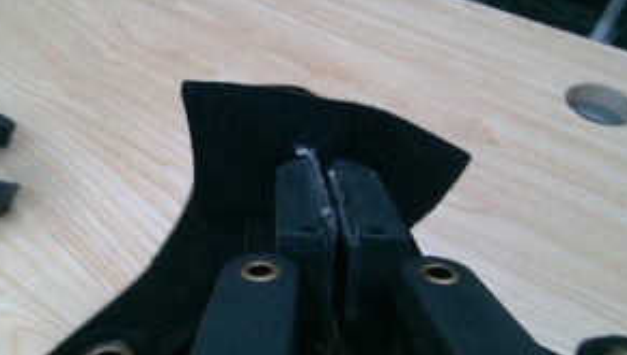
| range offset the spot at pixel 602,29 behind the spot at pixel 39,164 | 1.15 meters |
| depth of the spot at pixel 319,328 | 0.08 meters |
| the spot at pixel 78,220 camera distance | 0.28 meters |
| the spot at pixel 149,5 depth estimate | 0.46 meters |
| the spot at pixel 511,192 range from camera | 0.30 meters |
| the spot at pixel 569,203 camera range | 0.30 meters |
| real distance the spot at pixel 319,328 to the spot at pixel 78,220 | 0.25 meters |
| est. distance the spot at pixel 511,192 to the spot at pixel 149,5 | 0.37 meters |
